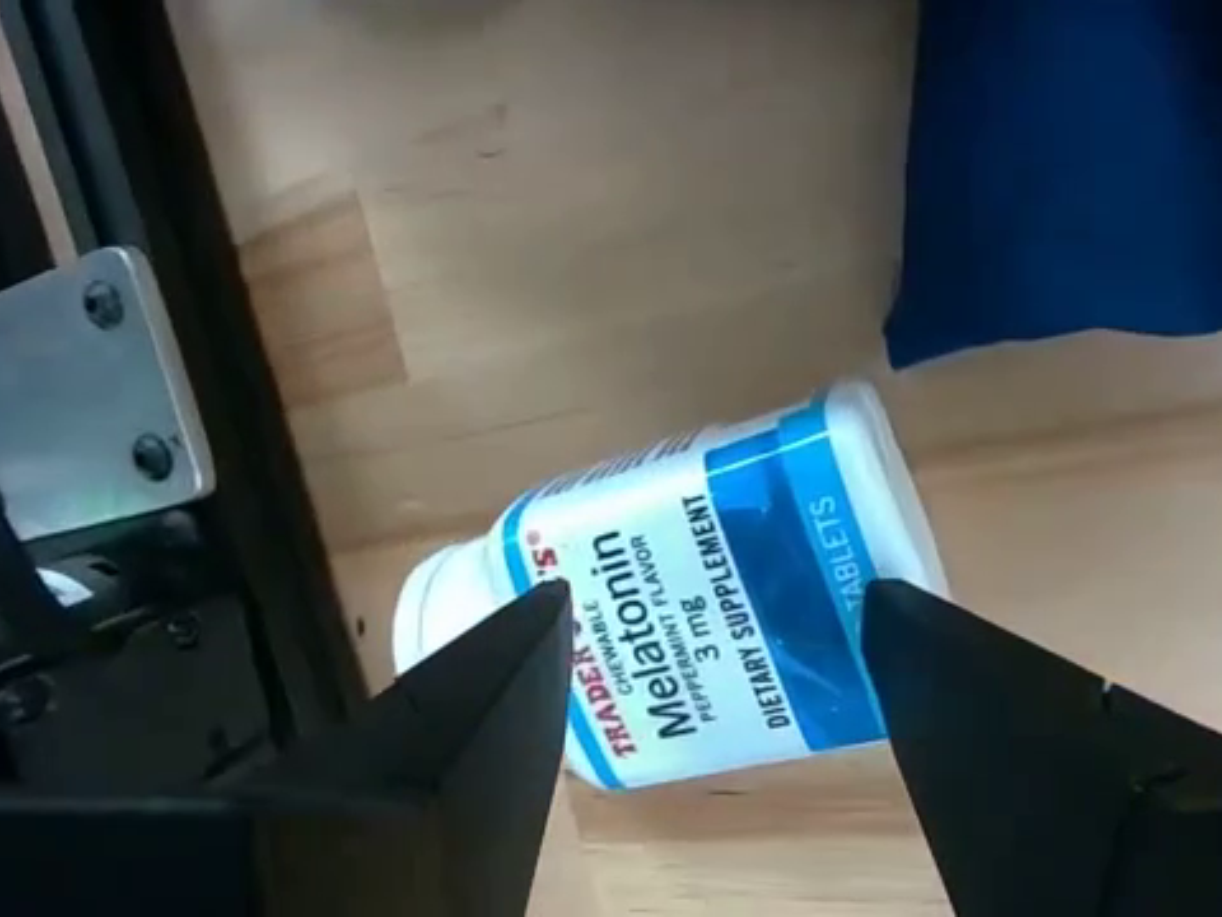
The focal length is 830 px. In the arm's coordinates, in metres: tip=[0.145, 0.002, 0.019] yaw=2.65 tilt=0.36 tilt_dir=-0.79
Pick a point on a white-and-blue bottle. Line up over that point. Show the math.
White-and-blue bottle: pixel (686, 625)
Spot straight below the gripper: (733, 604)
Offset right in the image ~ -0.007 m
Offset up in the image ~ -0.004 m
Image right, in the arm's axes = (cos(yaw), sin(yaw)) = (cos(2.65), sin(2.65)) = (-0.882, 0.472)
Image up, in the arm's axes = (-sin(yaw), cos(yaw)) = (-0.472, -0.882)
Move = offset right * image right + offset up * image up = -0.007 * (-0.882, 0.472) + (-0.004) * (-0.472, -0.882) = (0.008, 0.000) m
Goal = tip + move = (0.145, 0.002) + (0.008, 0.000) = (0.153, 0.002) m
Length of the move = sqrt(0.008**2 + 0.000**2) = 0.008 m
Lined up before moving (within 0.02 m)? 0.008 < 0.02, so yes
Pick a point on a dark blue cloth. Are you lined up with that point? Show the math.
Dark blue cloth: pixel (1179, 177)
Spot straight below the gripper: (733, 604)
Offset right in the image ~ 0.051 m
Offset up in the image ~ 0.056 m
Image right, in the arm's axes = (cos(yaw), sin(yaw)) = (cos(2.65), sin(2.65)) = (-0.882, 0.472)
Image up, in the arm's axes = (-sin(yaw), cos(yaw)) = (-0.472, -0.882)
Move = offset right * image right + offset up * image up = 0.051 * (-0.882, 0.472) + 0.056 * (-0.472, -0.882) = (-0.071, -0.025) m
Goal = tip + move = (0.145, 0.002) + (-0.071, -0.025) = (0.074, -0.023) m
Length of the move = sqrt((-0.071)**2 + (-0.025)**2) = 0.075 m
Lined up (within 0.02 m)? 0.075 >= 0.02, so no
